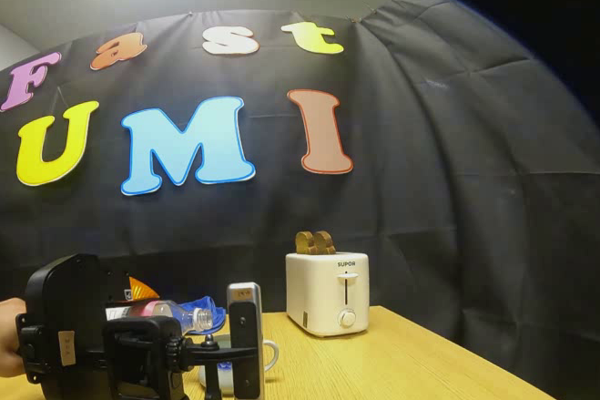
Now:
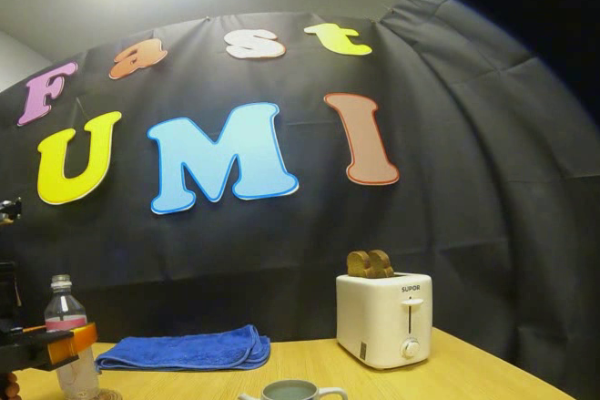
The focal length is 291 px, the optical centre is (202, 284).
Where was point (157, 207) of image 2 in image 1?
[126, 189]
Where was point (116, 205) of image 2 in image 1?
[89, 187]
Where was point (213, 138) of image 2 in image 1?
[181, 127]
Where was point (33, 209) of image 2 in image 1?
[11, 189]
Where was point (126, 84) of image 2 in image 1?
[105, 75]
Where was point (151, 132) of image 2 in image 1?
[125, 121]
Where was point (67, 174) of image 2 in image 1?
[45, 158]
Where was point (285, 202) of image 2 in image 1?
[243, 187]
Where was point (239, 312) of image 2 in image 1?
[197, 285]
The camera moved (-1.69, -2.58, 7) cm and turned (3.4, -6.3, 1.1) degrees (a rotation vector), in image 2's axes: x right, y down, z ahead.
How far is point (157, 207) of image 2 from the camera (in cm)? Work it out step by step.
Same point in image 1: (126, 189)
Lens distortion: too large to triangulate
Depth by eye ~ 65.6 cm
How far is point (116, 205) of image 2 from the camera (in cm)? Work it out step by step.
Same point in image 1: (89, 187)
Lens distortion: too large to triangulate
Depth by eye ~ 67.7 cm
